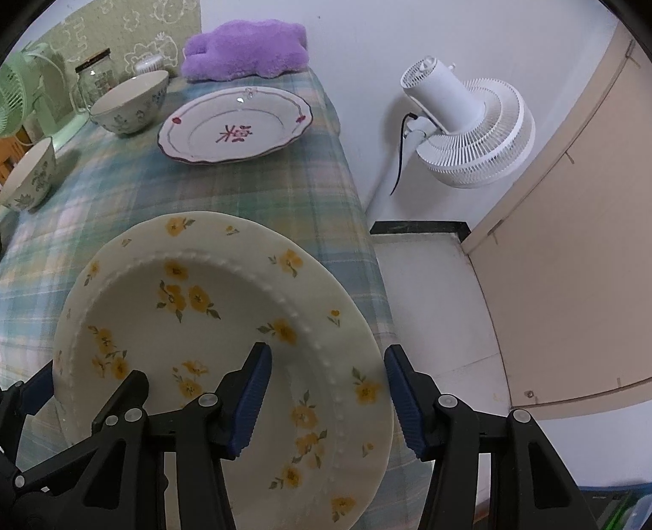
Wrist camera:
does the spot at column 466, row 183 sit closer to the lens than the spot at column 333, row 451 does
Return a boolean.
=> False
How far are the spot at column 333, row 451 and the spot at column 376, row 236 from each other? In cm, please. A rough figure will do.
=> 108cm.
What's the distance to the spot at column 150, row 382 from the camera position? In cm, please. A rough figure will do.
=> 12cm.
